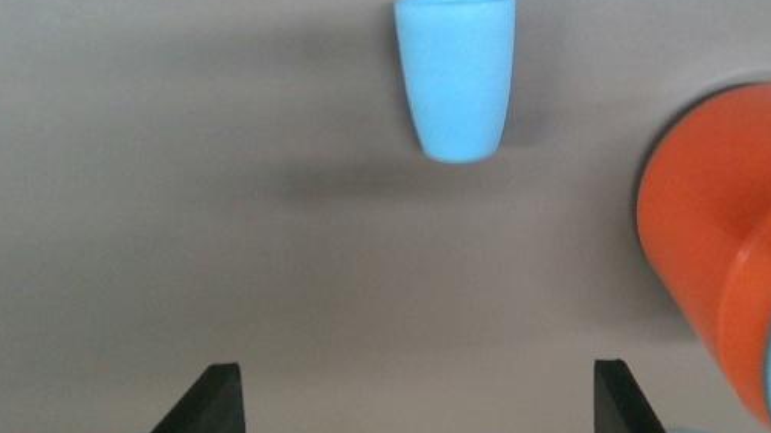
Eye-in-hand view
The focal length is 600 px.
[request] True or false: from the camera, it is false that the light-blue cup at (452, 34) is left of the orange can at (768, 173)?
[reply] False
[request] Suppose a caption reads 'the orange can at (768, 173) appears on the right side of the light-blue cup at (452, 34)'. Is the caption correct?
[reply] Yes
